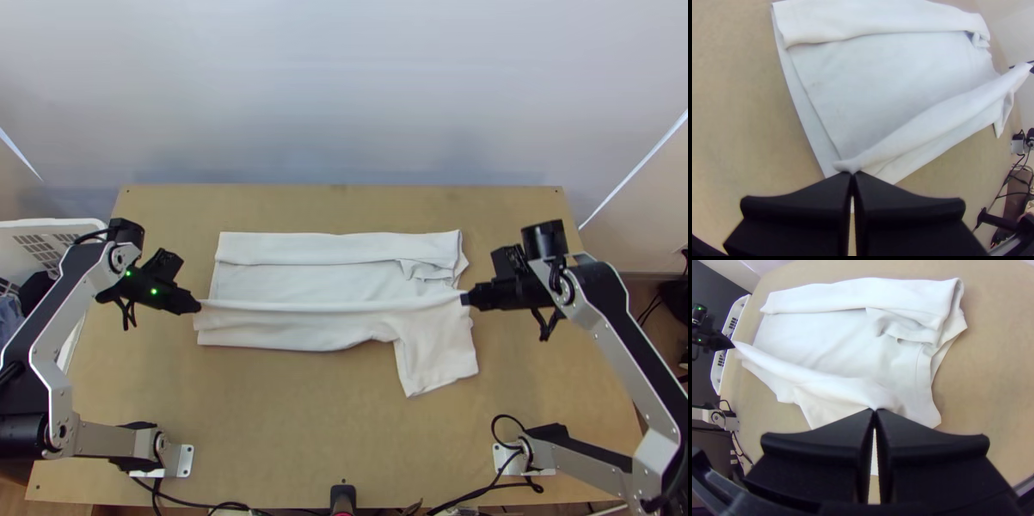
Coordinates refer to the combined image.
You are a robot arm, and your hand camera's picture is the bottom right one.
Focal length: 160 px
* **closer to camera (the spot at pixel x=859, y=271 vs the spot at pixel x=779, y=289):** The spot at pixel x=859, y=271
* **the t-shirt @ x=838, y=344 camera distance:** 309 mm
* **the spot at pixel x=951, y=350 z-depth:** 228 mm
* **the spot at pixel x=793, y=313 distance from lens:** 390 mm
